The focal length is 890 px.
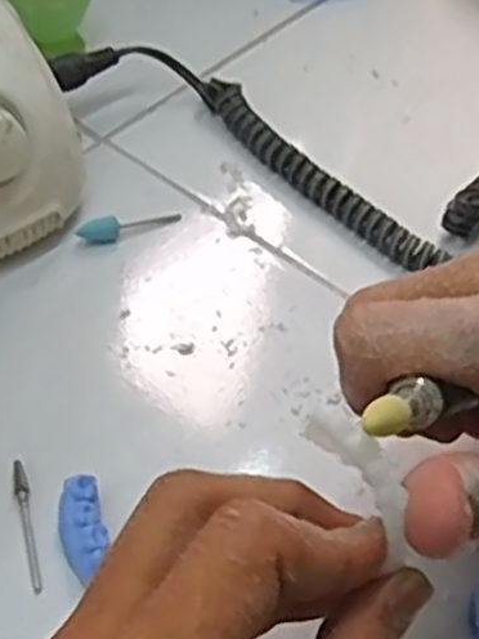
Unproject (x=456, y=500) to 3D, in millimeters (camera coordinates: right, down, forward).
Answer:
(50, 42, 207)

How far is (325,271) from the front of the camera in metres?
0.413

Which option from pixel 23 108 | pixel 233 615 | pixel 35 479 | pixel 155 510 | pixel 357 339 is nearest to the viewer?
pixel 233 615

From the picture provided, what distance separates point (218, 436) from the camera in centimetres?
34.4

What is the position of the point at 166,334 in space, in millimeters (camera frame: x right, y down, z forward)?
(-31, 7, 374)

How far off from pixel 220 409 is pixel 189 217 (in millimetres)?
111

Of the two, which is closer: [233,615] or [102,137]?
[233,615]

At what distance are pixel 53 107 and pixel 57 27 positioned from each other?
0.412 feet

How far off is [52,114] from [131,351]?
10.7 cm

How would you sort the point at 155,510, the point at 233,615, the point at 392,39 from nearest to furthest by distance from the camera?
the point at 233,615, the point at 155,510, the point at 392,39

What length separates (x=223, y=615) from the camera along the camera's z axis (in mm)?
184

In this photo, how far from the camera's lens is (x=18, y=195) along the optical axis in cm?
37.4

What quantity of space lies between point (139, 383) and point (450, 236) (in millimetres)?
167

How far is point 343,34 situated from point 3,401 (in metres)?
0.307

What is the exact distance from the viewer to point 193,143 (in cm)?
46.0

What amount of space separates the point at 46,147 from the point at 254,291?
107 millimetres

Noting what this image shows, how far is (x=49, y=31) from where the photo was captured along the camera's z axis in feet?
1.610

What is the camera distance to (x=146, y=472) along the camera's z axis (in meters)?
0.327

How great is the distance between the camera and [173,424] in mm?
344

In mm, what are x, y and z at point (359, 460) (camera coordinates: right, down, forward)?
(30, 35, 221)

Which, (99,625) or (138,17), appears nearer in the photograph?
(99,625)

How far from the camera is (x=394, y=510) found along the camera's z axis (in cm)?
22.0

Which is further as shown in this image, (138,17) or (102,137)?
(138,17)
